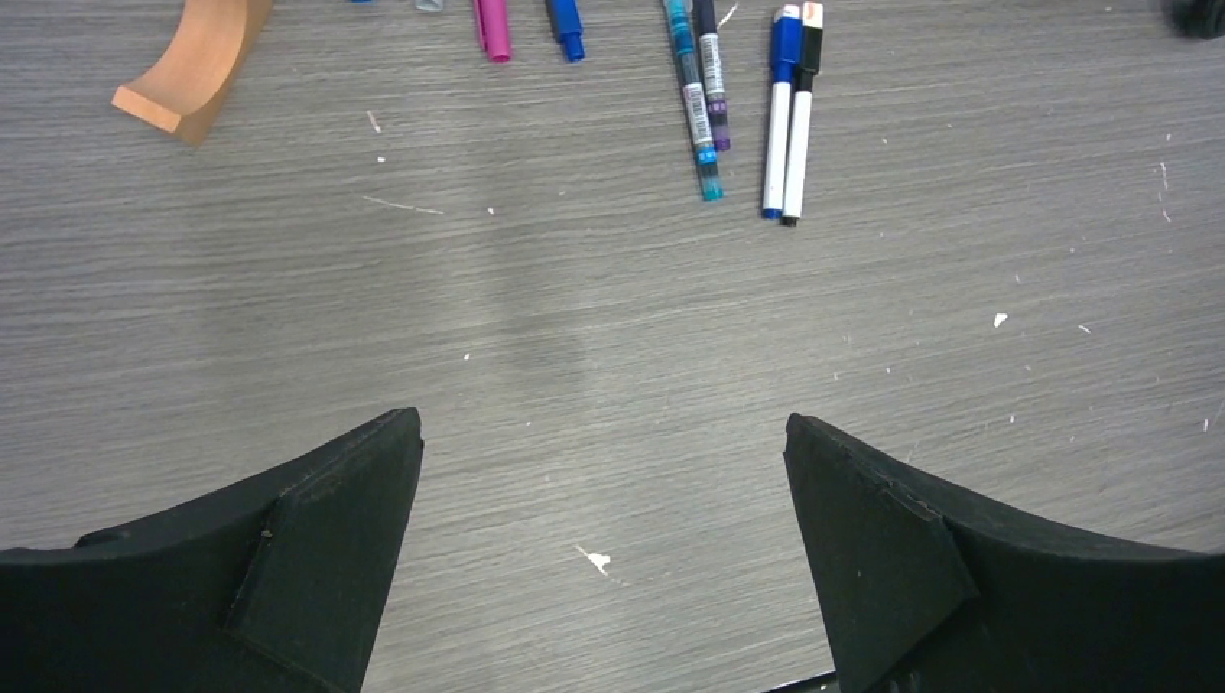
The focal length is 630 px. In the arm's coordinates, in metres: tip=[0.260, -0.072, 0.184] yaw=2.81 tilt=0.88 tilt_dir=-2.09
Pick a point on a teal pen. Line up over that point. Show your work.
Teal pen: at (712, 195)
Spot straight below the gripper: (531, 382)
Error right in the image: about 0.094 m
Error up in the image: about 0.097 m
Image right, in the arm's axes = (cos(yaw), sin(yaw)) = (cos(2.81), sin(2.81)) = (-0.946, 0.326)
Image up, in the arm's axes = (-sin(yaw), cos(yaw)) = (-0.326, -0.946)
Move = error right * image right + error up * image up = 0.094 * (-0.946, 0.326) + 0.097 * (-0.326, -0.946) = (-0.121, -0.061) m
Target = tip + move = (0.260, -0.072) + (-0.121, -0.061) = (0.139, -0.133) m
Distance to move = sqrt((-0.121)^2 + (-0.061)^2) = 0.136 m
Already lined up (within 0.02 m)? 0.136 >= 0.02, so no
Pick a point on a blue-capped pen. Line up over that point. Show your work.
Blue-capped pen: at (568, 36)
Spot straight below the gripper: (531, 382)
Error right in the image: about 0.016 m
Error up in the image: about 0.168 m
Image right, in the arm's axes = (cos(yaw), sin(yaw)) = (cos(2.81), sin(2.81)) = (-0.946, 0.326)
Image up, in the arm's axes = (-sin(yaw), cos(yaw)) = (-0.326, -0.946)
Move = error right * image right + error up * image up = 0.016 * (-0.946, 0.326) + 0.168 * (-0.326, -0.946) = (-0.070, -0.154) m
Target = tip + move = (0.260, -0.072) + (-0.070, -0.154) = (0.190, -0.226) m
Distance to move = sqrt((-0.070)^2 + (-0.154)^2) = 0.169 m
Already lined up (within 0.02 m)? 0.169 >= 0.02, so no
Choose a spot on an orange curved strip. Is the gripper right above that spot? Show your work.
Orange curved strip: at (172, 97)
Spot straight below the gripper: (531, 382)
Error right in the image: about -0.152 m
Error up in the image: about 0.123 m
Image right, in the arm's axes = (cos(yaw), sin(yaw)) = (cos(2.81), sin(2.81)) = (-0.946, 0.326)
Image up, in the arm's axes = (-sin(yaw), cos(yaw)) = (-0.326, -0.946)
Move = error right * image right + error up * image up = -0.152 * (-0.946, 0.326) + 0.123 * (-0.326, -0.946) = (0.104, -0.166) m
Target = tip + move = (0.260, -0.072) + (0.104, -0.166) = (0.364, -0.238) m
Distance to move = sqrt(0.104^2 + (-0.166)^2) = 0.196 m
Lined up (within 0.02 m)? 0.196 >= 0.02, so no
